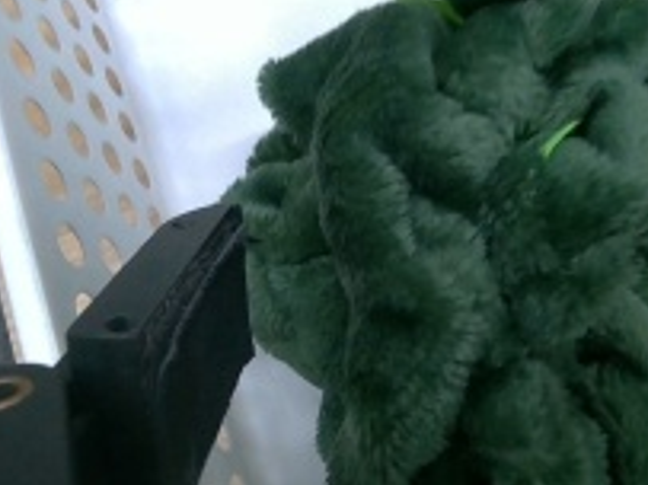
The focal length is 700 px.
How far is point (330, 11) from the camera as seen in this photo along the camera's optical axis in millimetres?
204

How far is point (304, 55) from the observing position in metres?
0.140

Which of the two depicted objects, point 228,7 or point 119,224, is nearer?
point 119,224

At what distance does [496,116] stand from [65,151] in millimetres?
92

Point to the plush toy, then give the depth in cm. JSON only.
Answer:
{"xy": [486, 224], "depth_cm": 9.6}

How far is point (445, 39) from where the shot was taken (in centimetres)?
11.8

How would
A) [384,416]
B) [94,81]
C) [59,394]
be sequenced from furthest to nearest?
[94,81] → [384,416] → [59,394]

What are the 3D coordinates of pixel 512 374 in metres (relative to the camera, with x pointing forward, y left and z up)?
(0.099, -0.027, -0.019)

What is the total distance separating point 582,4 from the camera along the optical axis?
0.113m

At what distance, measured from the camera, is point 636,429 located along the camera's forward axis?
0.117 metres

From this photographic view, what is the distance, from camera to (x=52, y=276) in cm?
12.8

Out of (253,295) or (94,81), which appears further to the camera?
(94,81)

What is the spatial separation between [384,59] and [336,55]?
0.021 metres

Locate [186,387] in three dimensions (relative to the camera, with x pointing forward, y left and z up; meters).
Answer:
(0.078, 0.015, -0.016)

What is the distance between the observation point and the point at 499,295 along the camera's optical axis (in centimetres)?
9.7

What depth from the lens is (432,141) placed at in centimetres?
10.2

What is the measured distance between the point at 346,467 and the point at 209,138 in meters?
0.126

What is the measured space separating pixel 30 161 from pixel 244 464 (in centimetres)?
9.3
